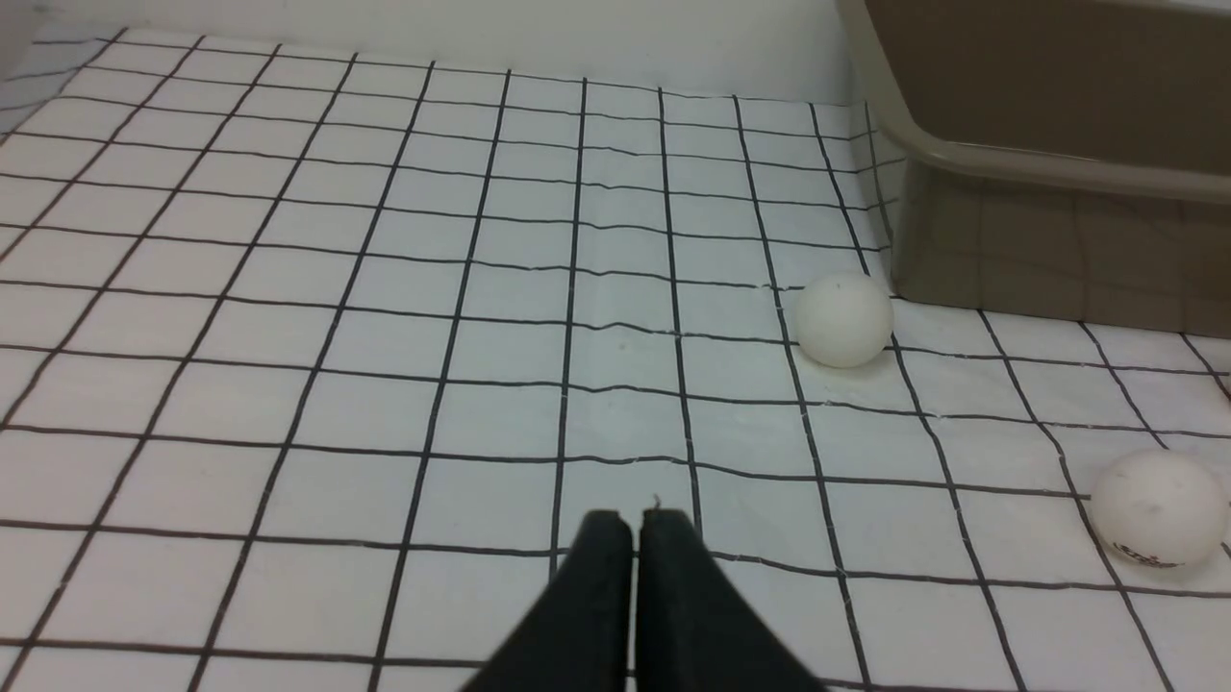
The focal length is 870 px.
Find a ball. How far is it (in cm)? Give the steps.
Pixel: (1160, 496)
Edge pixels: (1150, 565), (1168, 452)
Size in the image = sqrt((1168 - 1150)^2 + (565 - 452)^2) = 114 px
Actual size: about 3.8 cm
Depth = focal length * actual size / size in the image = 870 * 3.8 / 114 = 29.0 cm
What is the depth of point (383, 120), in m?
0.485
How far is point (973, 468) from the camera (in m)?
0.327
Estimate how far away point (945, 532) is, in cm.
30.3
